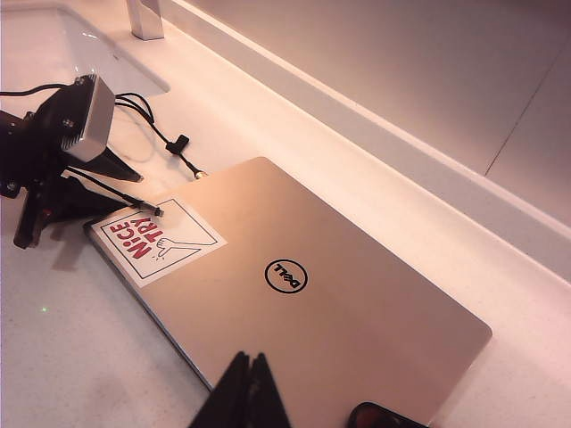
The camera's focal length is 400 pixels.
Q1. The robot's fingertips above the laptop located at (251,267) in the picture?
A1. no

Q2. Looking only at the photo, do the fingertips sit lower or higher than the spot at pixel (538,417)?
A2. higher

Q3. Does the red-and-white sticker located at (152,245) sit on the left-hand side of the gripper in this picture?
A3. yes

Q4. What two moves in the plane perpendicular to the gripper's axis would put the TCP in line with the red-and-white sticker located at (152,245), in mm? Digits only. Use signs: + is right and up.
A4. (-124, -141)

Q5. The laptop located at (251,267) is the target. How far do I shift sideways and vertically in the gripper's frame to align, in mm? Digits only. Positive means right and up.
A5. (-33, -159)

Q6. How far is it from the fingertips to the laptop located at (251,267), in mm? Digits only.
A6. 283

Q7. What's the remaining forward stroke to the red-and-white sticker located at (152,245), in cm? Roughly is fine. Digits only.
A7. 24

